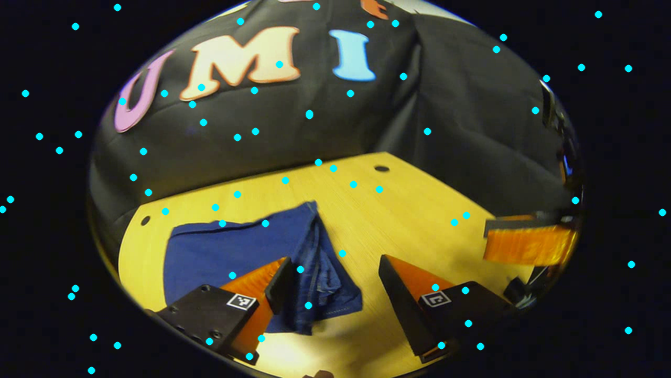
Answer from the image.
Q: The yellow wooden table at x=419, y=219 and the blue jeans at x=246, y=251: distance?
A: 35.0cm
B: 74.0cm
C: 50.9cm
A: A
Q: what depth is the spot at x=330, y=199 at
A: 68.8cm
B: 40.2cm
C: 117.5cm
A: B
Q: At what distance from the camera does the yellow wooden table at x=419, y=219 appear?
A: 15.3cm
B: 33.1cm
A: B
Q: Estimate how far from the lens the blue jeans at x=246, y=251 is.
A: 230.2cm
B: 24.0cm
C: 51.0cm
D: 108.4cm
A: B
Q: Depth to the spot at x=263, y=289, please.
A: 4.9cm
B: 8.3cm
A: B
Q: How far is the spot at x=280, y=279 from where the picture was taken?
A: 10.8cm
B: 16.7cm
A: A
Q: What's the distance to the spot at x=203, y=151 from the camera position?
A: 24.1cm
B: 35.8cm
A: B
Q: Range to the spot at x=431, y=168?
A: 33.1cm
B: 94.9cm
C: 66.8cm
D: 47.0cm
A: C
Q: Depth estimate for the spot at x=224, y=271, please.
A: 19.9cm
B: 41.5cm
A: A
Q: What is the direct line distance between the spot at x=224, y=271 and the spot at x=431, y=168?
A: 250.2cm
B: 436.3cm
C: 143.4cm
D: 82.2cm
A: D
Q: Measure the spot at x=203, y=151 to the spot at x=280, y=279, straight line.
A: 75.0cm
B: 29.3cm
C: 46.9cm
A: C
